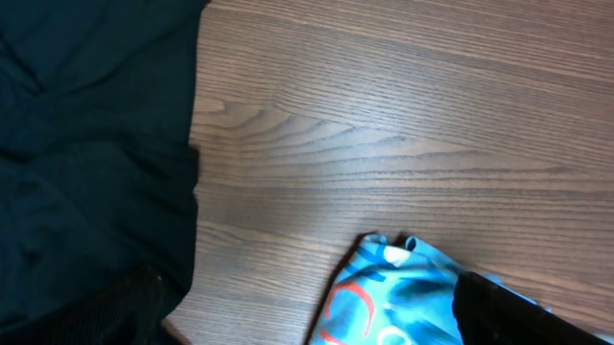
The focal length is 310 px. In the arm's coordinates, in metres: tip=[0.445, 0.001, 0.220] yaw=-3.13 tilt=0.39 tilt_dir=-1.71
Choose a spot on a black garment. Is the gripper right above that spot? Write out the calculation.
Black garment: at (99, 161)
Going straight down, the gripper lands at: (293, 190)
Gap right in the image ~ -0.182 m
Gap up in the image ~ 0.028 m
Image right, in the arm's axes = (cos(yaw), sin(yaw)) = (cos(-3.13), sin(-3.13)) = (-1.000, -0.012)
Image up, in the arm's axes = (-sin(yaw), cos(yaw)) = (0.012, -1.000)
Move = gap right * image right + gap up * image up = -0.182 * (-1.000, -0.012) + 0.028 * (0.012, -1.000) = (0.182, -0.026) m
Target = tip + move = (0.445, 0.001) + (0.182, -0.026) = (0.627, -0.025) m
Distance to move = sqrt(0.182**2 + (-0.026)**2) = 0.184 m
Lined up (within 0.02 m)? 0.184 >= 0.02, so no
